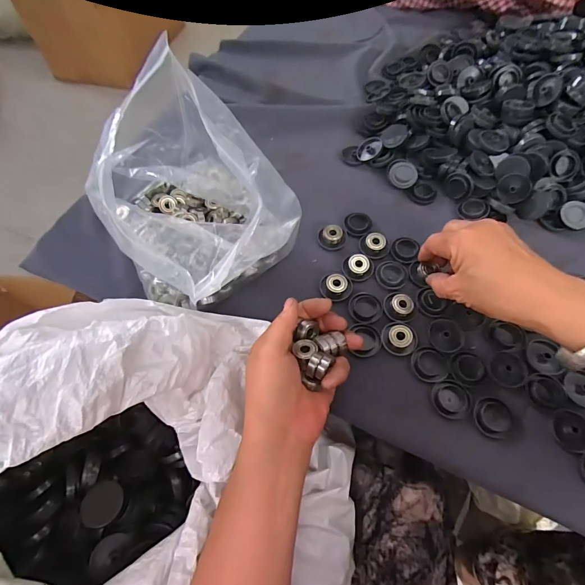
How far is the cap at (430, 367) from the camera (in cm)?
33.4
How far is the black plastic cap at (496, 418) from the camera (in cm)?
31.0
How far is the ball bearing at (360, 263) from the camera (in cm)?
38.5
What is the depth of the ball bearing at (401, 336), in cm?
34.5
